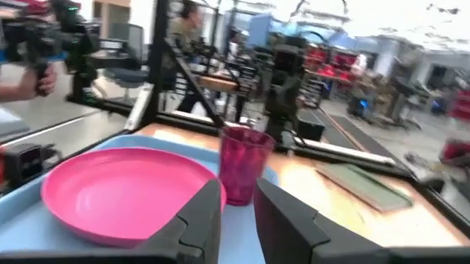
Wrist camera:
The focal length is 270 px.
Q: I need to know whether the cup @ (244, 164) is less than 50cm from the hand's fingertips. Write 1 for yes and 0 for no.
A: 1
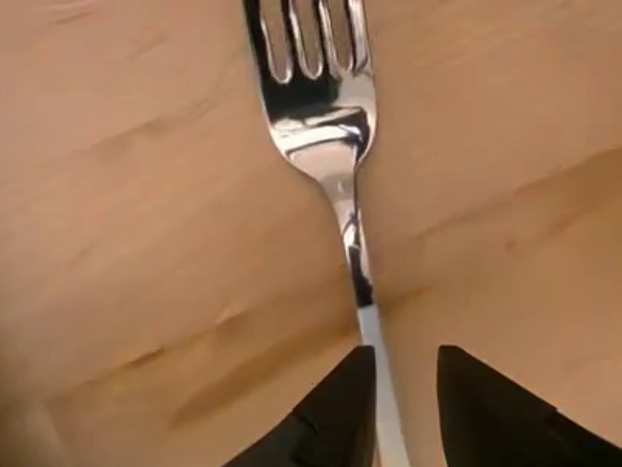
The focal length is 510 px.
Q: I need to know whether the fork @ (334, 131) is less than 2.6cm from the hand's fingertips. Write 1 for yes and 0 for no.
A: 0
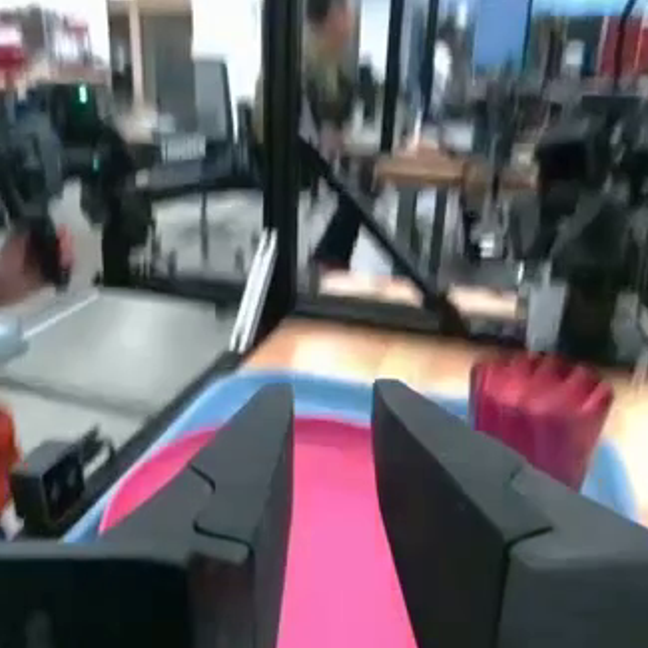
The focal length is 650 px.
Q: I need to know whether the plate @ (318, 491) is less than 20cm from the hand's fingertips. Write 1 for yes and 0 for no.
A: 0
